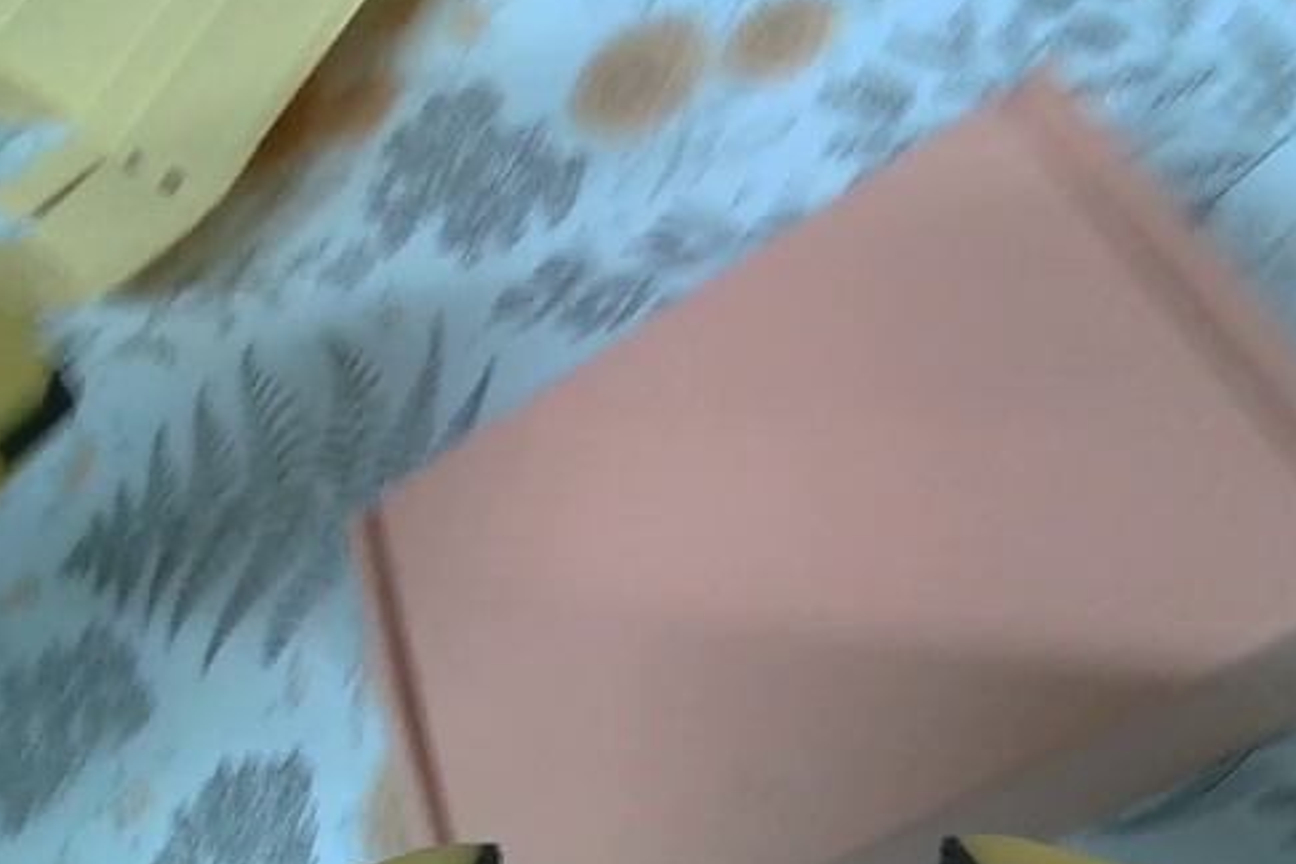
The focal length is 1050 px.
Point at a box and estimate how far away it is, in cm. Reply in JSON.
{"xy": [961, 521], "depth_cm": 15.2}
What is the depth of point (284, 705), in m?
0.253
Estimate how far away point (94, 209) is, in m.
0.370
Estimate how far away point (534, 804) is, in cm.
16.6
